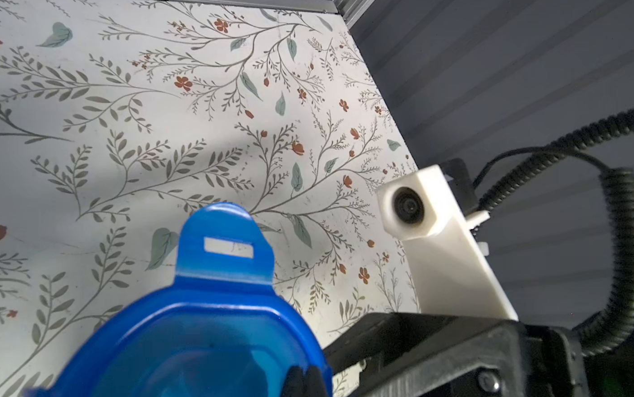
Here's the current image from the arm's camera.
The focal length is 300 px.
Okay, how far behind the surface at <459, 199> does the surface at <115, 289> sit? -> About 45 mm
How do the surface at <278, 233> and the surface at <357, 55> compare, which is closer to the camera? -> The surface at <278, 233>
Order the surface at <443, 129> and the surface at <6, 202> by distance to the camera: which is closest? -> The surface at <6, 202>
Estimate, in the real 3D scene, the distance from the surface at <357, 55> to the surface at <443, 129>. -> About 175 mm
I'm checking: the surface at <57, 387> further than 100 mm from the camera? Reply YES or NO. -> NO
